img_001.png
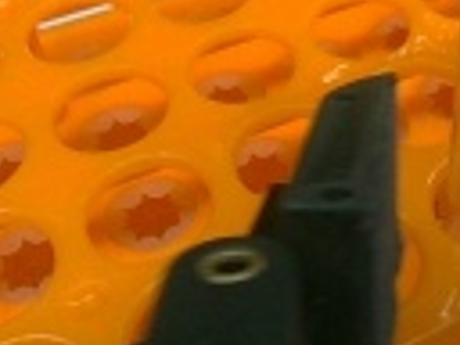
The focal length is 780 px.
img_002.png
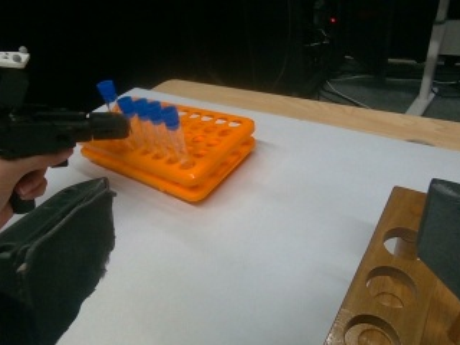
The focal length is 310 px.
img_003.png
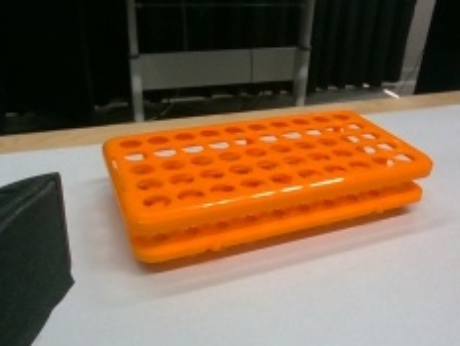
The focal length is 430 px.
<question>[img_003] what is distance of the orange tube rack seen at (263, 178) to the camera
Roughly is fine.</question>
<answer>31cm</answer>
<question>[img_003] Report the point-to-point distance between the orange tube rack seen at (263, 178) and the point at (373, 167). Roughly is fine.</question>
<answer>9cm</answer>
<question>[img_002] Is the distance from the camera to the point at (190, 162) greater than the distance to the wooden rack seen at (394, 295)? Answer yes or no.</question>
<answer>yes</answer>
